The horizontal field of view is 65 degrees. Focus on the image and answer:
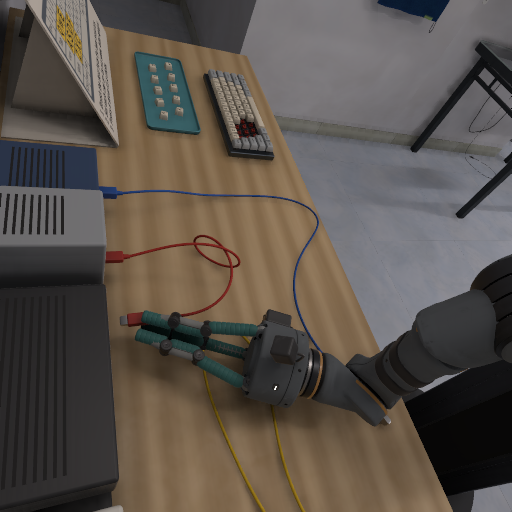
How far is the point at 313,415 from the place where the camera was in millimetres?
573

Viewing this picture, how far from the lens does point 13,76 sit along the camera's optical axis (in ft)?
2.576

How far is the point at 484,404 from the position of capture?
3.241ft

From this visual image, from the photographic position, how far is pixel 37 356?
0.414 m

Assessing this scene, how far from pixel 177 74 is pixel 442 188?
219.1 centimetres

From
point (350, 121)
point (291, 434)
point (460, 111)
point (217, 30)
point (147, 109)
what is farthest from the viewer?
point (460, 111)

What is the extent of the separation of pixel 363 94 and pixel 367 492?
2293 millimetres

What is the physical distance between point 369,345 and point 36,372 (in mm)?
502

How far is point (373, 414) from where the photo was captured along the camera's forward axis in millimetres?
494

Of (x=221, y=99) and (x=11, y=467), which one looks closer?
(x=11, y=467)

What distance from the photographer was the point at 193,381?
0.545m

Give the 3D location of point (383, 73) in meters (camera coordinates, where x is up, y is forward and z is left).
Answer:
(1.045, 2.289, -0.730)

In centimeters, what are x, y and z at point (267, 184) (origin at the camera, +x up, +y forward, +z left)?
(15.2, 85.1, -2.4)

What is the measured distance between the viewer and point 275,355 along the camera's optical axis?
0.434 m

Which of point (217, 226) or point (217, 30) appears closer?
point (217, 226)

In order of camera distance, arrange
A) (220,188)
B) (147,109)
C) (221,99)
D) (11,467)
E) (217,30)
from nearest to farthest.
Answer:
(11,467) < (220,188) < (147,109) < (221,99) < (217,30)

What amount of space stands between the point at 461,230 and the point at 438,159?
714 millimetres

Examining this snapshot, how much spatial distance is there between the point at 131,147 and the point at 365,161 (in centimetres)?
201.8

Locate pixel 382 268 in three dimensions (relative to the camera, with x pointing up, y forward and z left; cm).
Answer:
(-6.2, 197.3, -62.4)

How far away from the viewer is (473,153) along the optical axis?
10.230ft

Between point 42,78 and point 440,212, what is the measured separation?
7.601 feet

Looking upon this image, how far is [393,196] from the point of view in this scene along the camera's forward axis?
7.849ft

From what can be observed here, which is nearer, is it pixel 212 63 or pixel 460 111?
pixel 212 63
